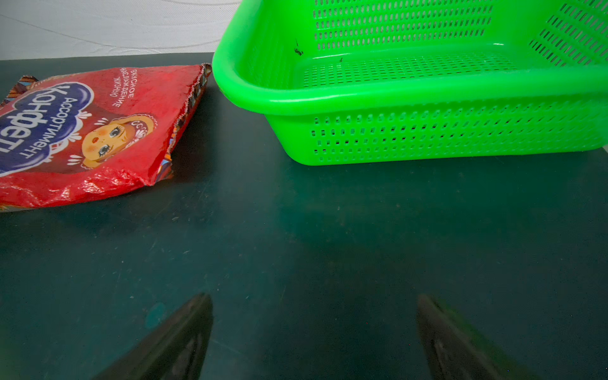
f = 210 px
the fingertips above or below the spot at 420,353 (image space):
above
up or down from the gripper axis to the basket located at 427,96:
up
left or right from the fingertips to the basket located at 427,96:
right
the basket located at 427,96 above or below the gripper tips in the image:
above
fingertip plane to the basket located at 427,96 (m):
0.085
